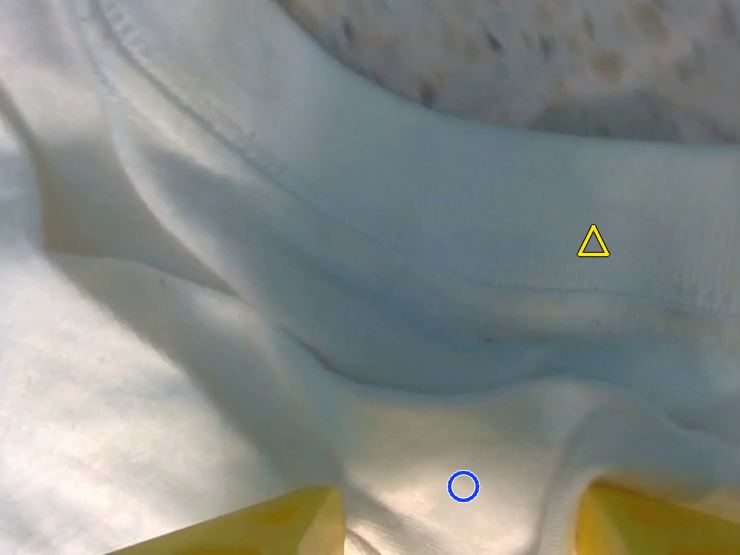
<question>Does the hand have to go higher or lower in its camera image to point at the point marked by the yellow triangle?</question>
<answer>up</answer>
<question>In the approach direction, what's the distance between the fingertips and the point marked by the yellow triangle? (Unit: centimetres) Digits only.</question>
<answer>1</answer>
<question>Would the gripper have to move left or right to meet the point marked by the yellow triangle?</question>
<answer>right</answer>
